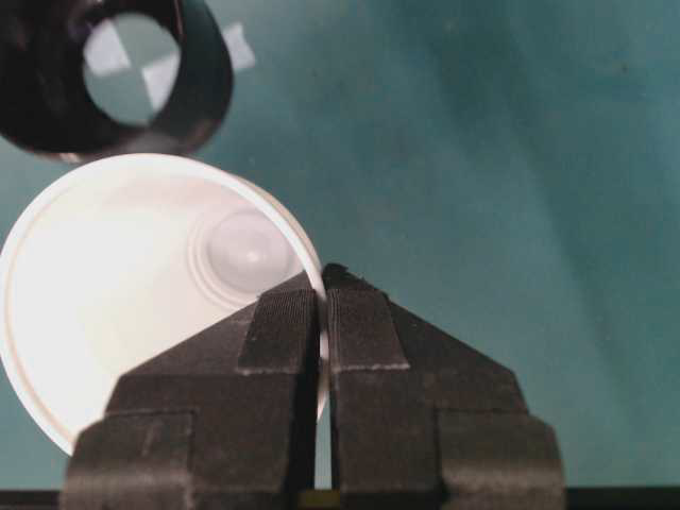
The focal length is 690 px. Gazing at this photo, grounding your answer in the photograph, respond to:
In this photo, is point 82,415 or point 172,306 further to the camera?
point 172,306

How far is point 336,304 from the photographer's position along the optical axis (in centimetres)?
12.4

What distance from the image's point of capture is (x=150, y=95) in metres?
0.314

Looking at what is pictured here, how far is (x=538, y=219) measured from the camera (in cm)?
30.4

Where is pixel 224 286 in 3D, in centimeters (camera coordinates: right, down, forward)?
(-3.1, 0.6, 19.1)

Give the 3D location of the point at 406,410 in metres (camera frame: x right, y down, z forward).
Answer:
(0.008, 0.017, 0.081)

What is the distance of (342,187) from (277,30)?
2.94 inches

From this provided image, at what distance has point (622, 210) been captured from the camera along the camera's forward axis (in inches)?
11.79

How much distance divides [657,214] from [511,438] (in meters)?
0.254

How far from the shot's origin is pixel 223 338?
0.341 feet

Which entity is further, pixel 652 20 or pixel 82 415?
pixel 652 20

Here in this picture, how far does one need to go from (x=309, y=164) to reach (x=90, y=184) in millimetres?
168

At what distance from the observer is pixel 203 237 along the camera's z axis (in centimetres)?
18.4

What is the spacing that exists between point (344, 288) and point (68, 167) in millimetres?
237

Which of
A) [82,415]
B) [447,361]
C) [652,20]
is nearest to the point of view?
[447,361]

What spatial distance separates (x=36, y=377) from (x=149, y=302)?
0.034 m

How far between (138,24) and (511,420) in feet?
0.934

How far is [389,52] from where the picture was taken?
30.1 cm

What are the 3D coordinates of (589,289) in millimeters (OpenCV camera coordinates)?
(112, 11, 305)

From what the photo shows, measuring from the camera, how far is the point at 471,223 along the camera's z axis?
0.307m

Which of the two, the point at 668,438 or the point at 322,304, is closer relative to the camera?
the point at 322,304

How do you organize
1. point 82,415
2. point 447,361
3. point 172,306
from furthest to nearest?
point 172,306 > point 82,415 > point 447,361

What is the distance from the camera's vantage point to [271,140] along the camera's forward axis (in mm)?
311
